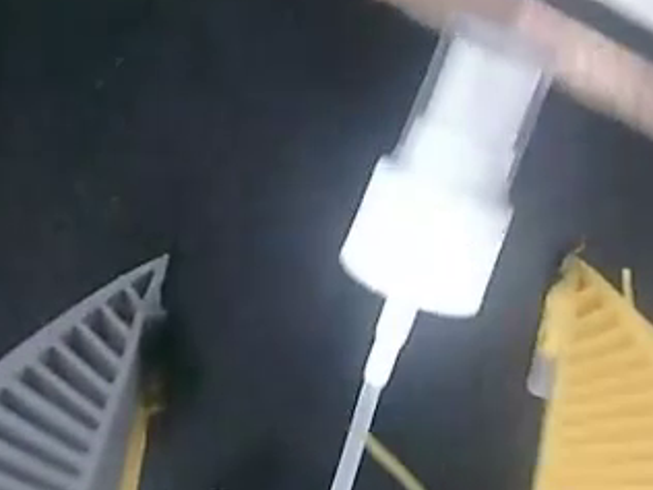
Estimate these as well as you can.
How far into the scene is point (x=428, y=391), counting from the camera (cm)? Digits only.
18.1

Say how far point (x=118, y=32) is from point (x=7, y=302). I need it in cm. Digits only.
5.8

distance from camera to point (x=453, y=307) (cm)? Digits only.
16.1

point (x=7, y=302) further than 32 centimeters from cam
No.

